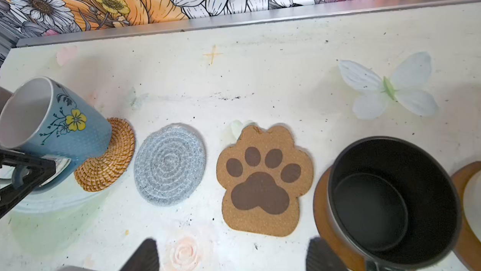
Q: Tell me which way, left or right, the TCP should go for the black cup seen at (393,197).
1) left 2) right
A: 2) right
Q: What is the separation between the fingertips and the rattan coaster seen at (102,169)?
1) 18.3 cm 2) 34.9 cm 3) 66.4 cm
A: 2) 34.9 cm
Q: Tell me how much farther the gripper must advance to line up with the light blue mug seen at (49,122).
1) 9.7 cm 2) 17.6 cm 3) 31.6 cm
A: 2) 17.6 cm
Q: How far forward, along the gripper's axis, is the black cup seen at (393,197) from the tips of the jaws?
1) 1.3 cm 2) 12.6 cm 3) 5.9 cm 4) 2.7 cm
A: 2) 12.6 cm
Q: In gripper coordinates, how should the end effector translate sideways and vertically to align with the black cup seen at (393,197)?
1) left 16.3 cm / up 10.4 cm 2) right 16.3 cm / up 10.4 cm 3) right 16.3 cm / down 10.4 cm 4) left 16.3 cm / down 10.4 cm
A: 3) right 16.3 cm / down 10.4 cm
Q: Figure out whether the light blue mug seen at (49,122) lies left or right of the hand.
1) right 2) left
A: 2) left
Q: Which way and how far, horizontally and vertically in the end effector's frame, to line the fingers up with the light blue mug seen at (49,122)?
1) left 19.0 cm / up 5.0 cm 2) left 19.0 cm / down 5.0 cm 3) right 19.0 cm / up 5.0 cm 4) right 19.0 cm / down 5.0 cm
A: 2) left 19.0 cm / down 5.0 cm
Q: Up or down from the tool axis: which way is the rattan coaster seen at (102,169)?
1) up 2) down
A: 2) down
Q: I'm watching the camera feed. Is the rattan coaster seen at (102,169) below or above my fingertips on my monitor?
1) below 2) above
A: 2) above
